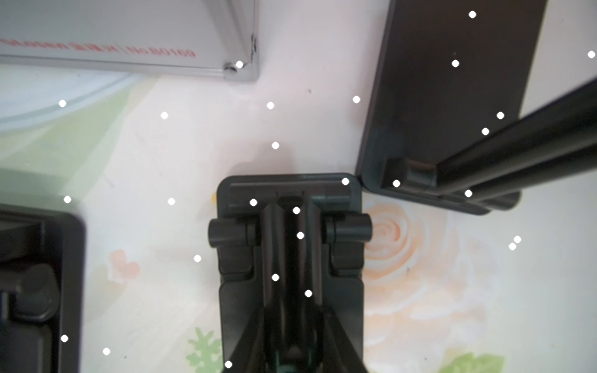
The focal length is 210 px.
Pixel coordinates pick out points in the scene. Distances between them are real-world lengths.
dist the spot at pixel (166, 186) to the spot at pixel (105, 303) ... 6.9 centimeters
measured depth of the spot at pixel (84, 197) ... 10.8 centimeters
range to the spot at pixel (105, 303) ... 11.3 centimeters
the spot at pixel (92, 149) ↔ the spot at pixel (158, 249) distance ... 5.8 centimeters
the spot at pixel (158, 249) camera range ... 11.1 centimeters
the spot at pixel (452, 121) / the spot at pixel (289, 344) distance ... 11.7 centimeters
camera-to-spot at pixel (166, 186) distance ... 10.9 centimeters
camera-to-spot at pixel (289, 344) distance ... 7.3 centimeters
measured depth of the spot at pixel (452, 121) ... 10.1 centimeters
